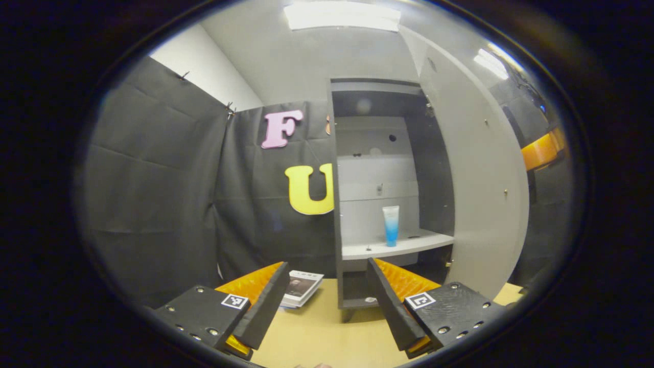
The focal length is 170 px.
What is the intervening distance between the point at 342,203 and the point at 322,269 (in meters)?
0.500

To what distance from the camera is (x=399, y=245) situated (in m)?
0.436

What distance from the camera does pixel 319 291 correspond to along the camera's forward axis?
66.5 cm

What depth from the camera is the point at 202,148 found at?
2.690 ft

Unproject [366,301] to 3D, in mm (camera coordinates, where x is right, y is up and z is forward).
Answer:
(127, -410, 377)

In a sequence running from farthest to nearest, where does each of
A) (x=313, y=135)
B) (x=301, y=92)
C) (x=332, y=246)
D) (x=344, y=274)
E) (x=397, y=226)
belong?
(x=301, y=92), (x=313, y=135), (x=332, y=246), (x=344, y=274), (x=397, y=226)

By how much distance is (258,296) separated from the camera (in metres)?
0.077

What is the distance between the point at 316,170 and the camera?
97.0 centimetres

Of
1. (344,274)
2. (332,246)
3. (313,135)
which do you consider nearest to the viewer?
(344,274)

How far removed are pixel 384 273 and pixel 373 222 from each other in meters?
0.588

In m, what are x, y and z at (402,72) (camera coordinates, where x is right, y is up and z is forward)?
(1.140, 1.916, 1.639)

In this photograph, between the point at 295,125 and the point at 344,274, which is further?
the point at 295,125

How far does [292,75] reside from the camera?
1.809 meters

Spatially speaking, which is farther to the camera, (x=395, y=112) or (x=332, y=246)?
(x=332, y=246)

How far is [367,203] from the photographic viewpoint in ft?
2.253

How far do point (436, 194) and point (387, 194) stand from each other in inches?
8.80

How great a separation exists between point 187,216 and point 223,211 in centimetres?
26.4

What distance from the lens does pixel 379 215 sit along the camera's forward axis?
671 mm

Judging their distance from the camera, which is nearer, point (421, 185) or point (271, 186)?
point (421, 185)

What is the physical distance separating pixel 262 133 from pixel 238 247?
2.934 ft

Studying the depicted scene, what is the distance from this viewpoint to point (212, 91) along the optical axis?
42.63 inches

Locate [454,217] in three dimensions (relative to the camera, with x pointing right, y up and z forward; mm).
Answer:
(398, -110, 382)

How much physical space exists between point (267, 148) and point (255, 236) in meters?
0.652
